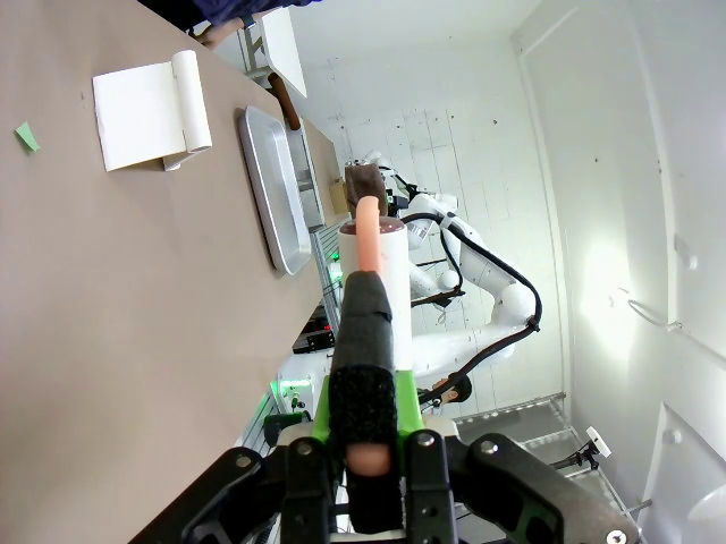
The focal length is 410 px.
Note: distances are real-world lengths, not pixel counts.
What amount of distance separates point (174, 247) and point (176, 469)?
0.251 meters

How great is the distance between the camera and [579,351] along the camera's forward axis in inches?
146.68

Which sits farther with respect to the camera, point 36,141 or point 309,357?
point 309,357

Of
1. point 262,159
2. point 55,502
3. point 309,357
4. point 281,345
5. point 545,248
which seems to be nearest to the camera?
point 55,502

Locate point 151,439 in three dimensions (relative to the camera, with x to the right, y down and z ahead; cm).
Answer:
(-20.5, 13.6, 32.9)

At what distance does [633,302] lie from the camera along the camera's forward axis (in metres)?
2.513

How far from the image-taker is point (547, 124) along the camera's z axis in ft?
10.785

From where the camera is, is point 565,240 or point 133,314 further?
point 565,240

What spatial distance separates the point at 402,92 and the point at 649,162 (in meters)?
2.563

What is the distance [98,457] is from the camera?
0.831ft

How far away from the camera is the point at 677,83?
4.785 ft

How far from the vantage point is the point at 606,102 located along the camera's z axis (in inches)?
87.16

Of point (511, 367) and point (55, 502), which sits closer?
point (55, 502)

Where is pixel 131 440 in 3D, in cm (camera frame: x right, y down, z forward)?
(-20.9, 12.8, 29.9)

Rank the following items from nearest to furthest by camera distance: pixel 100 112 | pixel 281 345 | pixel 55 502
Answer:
pixel 55 502 < pixel 100 112 < pixel 281 345

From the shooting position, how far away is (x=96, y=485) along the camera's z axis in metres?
0.241

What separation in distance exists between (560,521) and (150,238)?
43.9 cm

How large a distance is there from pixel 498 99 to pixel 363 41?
56.96 inches

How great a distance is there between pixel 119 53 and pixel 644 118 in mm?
2521

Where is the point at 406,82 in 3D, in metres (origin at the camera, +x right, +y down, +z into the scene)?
(0.355, -2.111, 3.720)

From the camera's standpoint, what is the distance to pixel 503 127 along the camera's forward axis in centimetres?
369.0

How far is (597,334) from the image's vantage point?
3250mm

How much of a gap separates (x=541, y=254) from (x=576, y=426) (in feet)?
6.359
